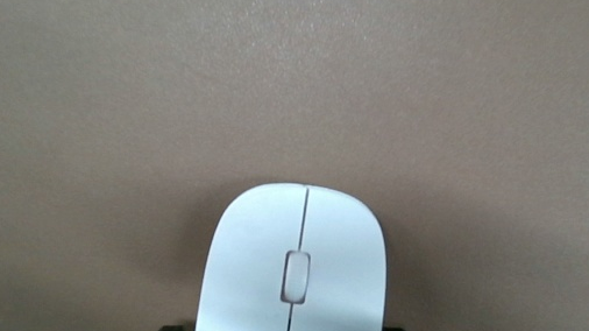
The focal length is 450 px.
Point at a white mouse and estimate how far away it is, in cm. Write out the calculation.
Pixel: (292, 302)
Edge pixels: (198, 313), (381, 328)
Apparent size = sqrt((381 - 198)^2 + (328 - 313)^2) = 184 px
Actual size: about 6.0 cm
Depth = focal length * actual size / apparent size = 450 * 6.0 / 184 = 14.7 cm
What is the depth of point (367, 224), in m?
0.146
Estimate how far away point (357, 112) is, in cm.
15.2
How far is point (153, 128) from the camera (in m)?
0.155
